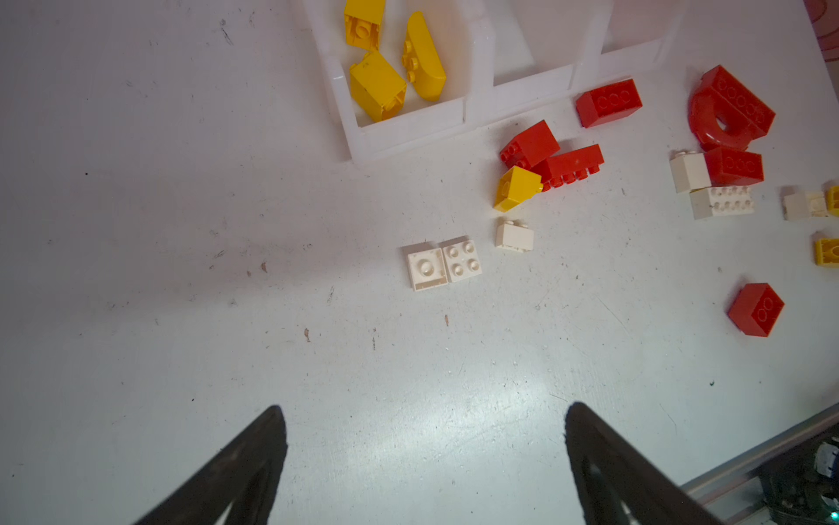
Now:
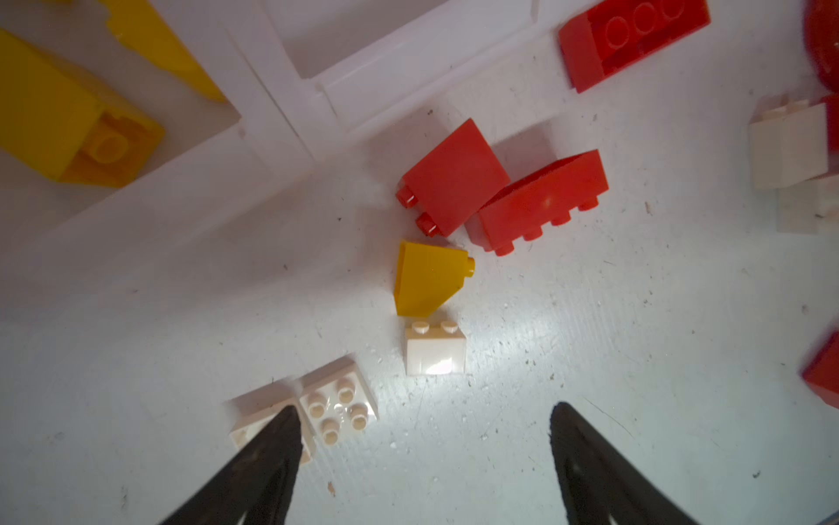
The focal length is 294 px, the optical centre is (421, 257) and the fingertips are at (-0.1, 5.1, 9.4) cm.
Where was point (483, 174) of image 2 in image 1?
[548, 144]
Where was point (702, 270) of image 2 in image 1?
[656, 232]
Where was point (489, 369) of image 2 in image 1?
[541, 263]
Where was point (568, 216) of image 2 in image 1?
[585, 174]
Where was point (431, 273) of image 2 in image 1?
[524, 182]
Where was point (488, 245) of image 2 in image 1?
[548, 177]
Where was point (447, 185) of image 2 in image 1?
[533, 145]
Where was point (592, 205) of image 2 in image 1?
[596, 170]
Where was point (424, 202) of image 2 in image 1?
[523, 151]
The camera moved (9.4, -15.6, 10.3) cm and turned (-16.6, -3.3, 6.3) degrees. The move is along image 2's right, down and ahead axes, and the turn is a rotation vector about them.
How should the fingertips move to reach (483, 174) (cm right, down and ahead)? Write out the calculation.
Match in image 1: (548, 144)
Lens distortion: small, but non-square pixels can throw off triangulation
Estimated depth ≈ 13.1 cm
Right of the camera ≈ 2.7 cm
Down from the camera ≈ -3.4 cm
From the fingertips = (right, down, depth) − fingertips = (2.7, -3.4, 13.1) − (-0.1, 5.1, 9.4) = (2.8, -8.5, 3.7) cm
Between the fingers? no
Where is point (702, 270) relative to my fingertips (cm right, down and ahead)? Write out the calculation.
Match in image 1: (656, 232)
Lens distortion: small
Without the rotation = (656, 232) rotated by (16.6, 3.3, -6.3) degrees = (698, 106)
Shift in y = 106 − 270 = -164 px
Pixels from centre = 106 − 257 = -151 px
Depth = (focal length × move down − pixels from centre × move ahead) / shift = (294 × (-15.6) − (-151) × 10.3) / (-164) = (-4586.4 − (-1555.3)) / (-164) = -3031.1 / (-164) = 18.5 cm
Right of the camera = (x − centre x) × depth / focal length = (702 − 421) × 18.5 / 294 = 17.7 cm
Down from the camera = (y − centre y) × depth / focal length = (270 − 257) × 18.5 / 294 = 0.8 cm
From the fingertips = (right, down, depth) − fingertips = (17.7, 0.8, 18.5) − (-0.1, 5.1, 9.4) = (17.8, -4.3, 9.1) cm
Between the fingers? no
